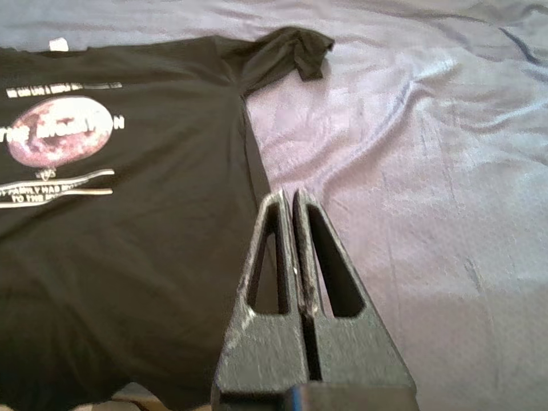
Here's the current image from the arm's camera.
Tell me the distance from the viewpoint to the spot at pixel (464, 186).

It's about 0.433 m away.

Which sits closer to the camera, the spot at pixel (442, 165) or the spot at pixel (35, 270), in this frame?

The spot at pixel (35, 270) is the nearer one.

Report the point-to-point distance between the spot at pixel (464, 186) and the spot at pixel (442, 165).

Just about 0.037 m.

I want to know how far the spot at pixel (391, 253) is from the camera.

It's about 0.388 m away.

